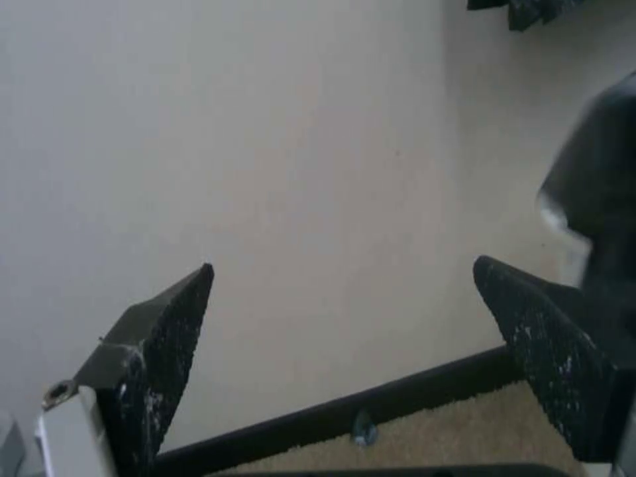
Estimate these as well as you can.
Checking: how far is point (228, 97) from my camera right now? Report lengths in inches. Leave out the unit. 15.9
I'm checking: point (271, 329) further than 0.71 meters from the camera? no
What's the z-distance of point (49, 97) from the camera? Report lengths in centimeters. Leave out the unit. 38.2
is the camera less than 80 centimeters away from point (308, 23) yes
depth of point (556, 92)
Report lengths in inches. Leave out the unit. 16.7
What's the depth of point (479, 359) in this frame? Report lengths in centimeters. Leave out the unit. 52.9
